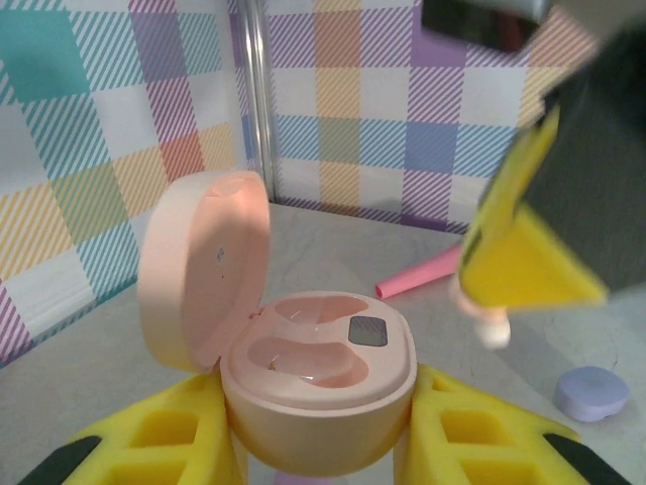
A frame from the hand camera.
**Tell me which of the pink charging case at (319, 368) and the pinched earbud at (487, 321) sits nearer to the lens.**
the pink charging case

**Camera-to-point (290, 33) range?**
approx. 718 millimetres

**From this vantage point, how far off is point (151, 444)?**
approx. 66 millimetres

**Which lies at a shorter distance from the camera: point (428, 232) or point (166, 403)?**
point (166, 403)

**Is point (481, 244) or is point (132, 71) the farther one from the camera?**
point (132, 71)

